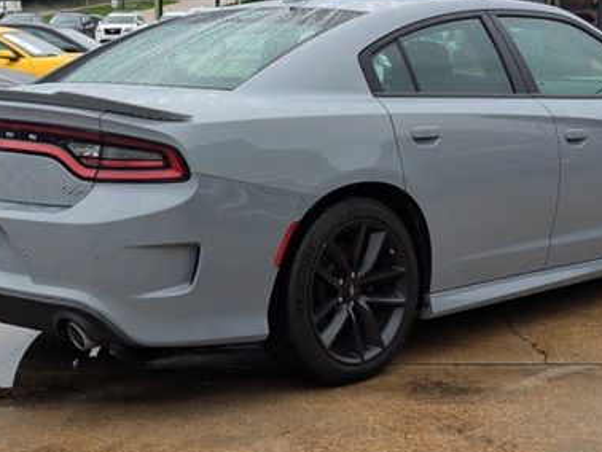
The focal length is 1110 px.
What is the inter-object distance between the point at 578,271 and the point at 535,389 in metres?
1.02

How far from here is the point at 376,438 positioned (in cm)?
379

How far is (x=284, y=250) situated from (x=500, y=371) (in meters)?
1.10

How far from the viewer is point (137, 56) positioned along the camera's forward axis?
15.9 feet

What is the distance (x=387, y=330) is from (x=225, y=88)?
1145 mm

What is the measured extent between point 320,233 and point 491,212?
3.00ft

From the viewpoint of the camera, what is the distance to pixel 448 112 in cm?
454

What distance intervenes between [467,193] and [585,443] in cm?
123

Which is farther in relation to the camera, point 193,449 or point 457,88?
point 457,88

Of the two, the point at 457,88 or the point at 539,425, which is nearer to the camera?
the point at 539,425

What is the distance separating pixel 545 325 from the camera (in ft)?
16.8

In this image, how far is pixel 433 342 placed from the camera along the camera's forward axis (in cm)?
493

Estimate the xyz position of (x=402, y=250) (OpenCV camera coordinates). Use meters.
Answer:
(0.40, 0.10, 4.37)

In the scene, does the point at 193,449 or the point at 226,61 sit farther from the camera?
the point at 226,61

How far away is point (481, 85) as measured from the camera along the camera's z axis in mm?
4794

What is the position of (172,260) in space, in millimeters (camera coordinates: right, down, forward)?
(-438, 117, 3817)

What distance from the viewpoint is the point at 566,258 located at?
5.03 meters

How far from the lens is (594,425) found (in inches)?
152

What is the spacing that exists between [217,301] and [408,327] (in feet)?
3.02

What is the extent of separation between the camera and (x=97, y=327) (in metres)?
3.81

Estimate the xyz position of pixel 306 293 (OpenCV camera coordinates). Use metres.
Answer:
(0.02, 0.25, 4.08)
